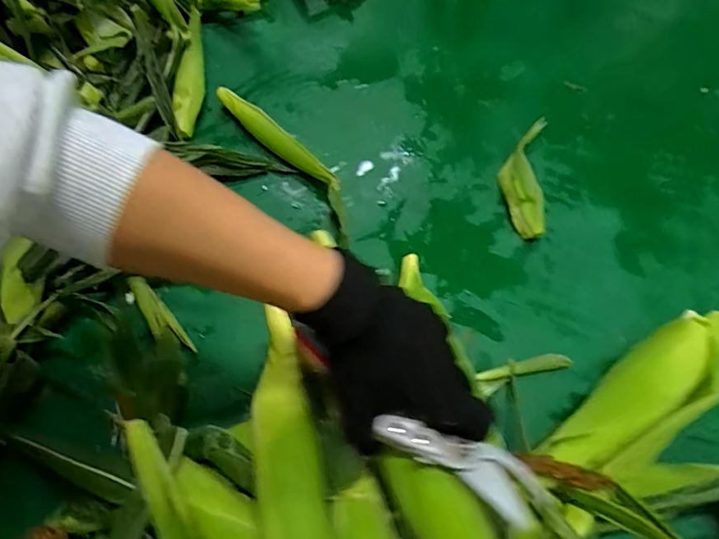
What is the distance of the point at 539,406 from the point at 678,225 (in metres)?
0.29

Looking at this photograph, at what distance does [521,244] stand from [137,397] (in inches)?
17.68

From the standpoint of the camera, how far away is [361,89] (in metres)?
0.66

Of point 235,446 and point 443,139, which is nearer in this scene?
point 235,446

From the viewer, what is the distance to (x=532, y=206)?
0.56 m

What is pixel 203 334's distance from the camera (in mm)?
489

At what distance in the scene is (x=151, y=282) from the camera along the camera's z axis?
19.66 inches

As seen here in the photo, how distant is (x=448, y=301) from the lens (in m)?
0.52

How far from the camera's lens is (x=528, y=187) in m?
0.56

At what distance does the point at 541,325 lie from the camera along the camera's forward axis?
0.52m

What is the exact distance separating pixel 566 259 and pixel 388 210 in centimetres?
21.3

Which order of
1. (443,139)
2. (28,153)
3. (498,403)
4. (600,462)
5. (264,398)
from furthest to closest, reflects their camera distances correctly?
(443,139) > (498,403) > (600,462) > (264,398) > (28,153)

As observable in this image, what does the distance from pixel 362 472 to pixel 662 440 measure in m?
0.28

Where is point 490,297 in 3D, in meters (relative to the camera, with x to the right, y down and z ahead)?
(0.144, 0.032, 0.532)

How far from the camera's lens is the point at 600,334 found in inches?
20.42

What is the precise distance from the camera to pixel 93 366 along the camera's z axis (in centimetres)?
46.2

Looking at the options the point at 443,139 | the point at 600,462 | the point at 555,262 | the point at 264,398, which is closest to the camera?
the point at 264,398

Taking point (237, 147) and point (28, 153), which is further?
point (237, 147)

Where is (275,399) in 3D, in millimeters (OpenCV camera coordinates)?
(-67, 103, 362)

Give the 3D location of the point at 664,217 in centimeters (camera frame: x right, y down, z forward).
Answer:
(36.2, -6.2, 59.1)

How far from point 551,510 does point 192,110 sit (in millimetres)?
591

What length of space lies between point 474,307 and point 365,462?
0.25 metres

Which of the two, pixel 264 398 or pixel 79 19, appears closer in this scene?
pixel 264 398
